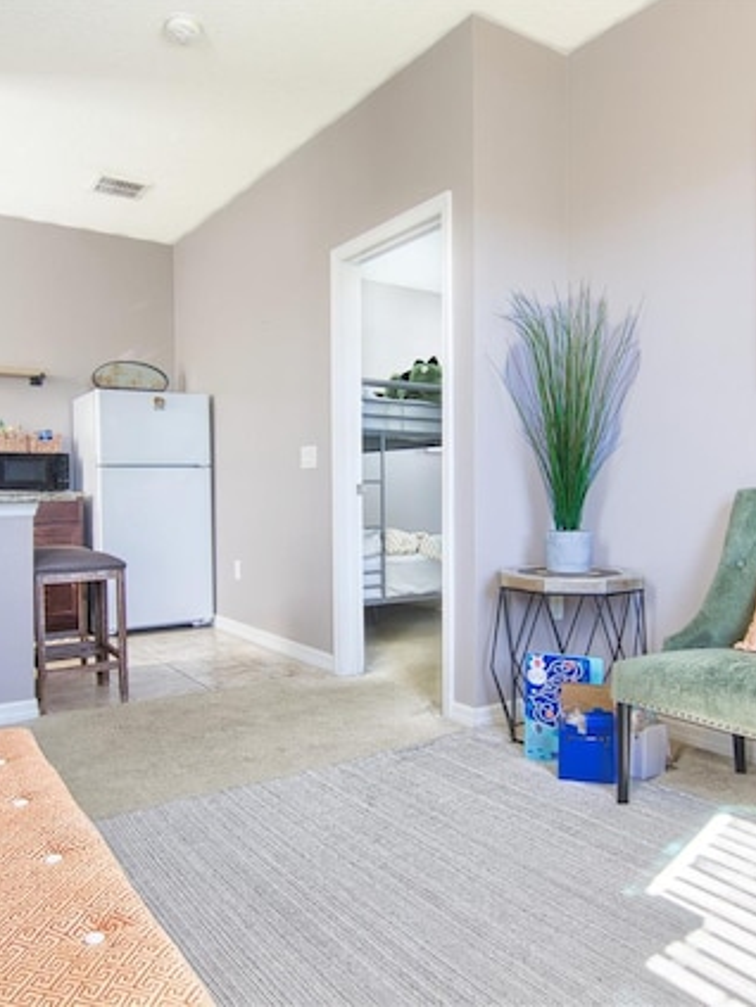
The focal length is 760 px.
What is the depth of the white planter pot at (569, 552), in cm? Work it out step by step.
Endpoints: (545, 552), (592, 552)
Real size ≈ 17.4 cm
Size in pixels = 592 - 545 = 47 px
Distance from the camera = focal length × real size / size in pixels = 760 × 17.4 / 47 = 281.4 cm
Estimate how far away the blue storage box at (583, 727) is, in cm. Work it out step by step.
Endpoints: (588, 683), (586, 783)
Real size ≈ 31.8 cm
Size in pixels = √((588 - 586)² + (783 - 683)²) = 100 px
Distance from the camera = focal length × real size / size in pixels = 760 × 31.8 / 100 = 241.7 cm
